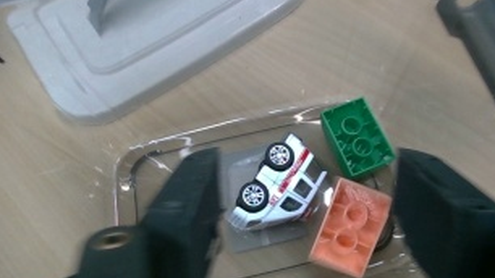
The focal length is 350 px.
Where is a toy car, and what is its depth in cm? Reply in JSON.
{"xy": [277, 196], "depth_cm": 20.0}
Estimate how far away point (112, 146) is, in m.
0.26
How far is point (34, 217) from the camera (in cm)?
24.5
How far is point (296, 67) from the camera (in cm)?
28.6
